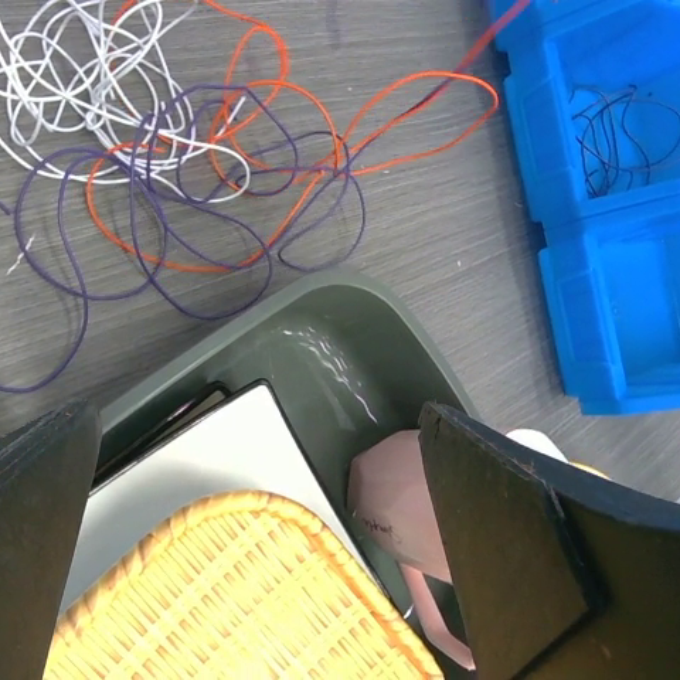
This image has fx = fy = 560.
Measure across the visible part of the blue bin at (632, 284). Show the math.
Physical size ≈ 14.9 cm
Edge pixels: (629, 208), (652, 410)
Size in pixels = √((652 - 629)² + (410 - 208)²) = 203 px
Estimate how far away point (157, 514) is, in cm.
26.4
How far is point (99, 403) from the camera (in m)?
0.290
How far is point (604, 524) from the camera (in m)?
0.069
